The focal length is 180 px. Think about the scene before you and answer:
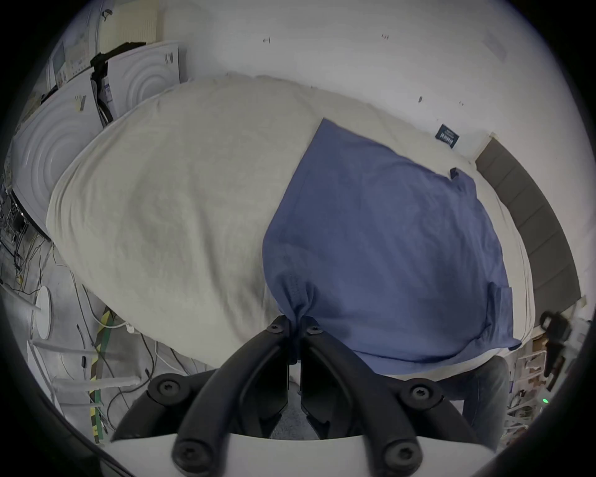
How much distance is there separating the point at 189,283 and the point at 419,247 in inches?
12.77

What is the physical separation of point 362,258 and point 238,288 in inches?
5.92

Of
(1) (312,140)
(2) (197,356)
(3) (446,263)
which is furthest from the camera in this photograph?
(1) (312,140)

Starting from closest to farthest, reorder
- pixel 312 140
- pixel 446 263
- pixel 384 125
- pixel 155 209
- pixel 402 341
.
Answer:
pixel 402 341
pixel 155 209
pixel 446 263
pixel 312 140
pixel 384 125

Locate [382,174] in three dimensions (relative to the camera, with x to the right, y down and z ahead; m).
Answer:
(0.168, -0.130, 0.313)

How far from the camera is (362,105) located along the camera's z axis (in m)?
0.654

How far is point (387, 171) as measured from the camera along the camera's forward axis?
1.061 feet

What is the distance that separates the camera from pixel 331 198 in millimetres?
250

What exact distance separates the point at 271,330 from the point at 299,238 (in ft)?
0.432

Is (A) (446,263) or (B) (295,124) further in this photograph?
(B) (295,124)

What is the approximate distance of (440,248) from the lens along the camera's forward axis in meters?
0.253

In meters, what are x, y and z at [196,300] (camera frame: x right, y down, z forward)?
(-0.104, 0.063, 0.156)

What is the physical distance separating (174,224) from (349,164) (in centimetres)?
30.3

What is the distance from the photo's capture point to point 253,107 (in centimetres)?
39.3

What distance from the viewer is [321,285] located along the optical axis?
0.600ft

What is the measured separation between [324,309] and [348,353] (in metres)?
0.111

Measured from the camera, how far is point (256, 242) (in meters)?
0.199

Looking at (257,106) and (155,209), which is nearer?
(155,209)

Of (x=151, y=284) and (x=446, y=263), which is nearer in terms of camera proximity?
(x=151, y=284)

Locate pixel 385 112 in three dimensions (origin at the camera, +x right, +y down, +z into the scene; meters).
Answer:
(0.464, -0.672, 0.707)

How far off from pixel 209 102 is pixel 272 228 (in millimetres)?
509

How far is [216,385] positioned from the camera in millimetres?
43

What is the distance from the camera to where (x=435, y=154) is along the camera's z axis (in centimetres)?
52.1
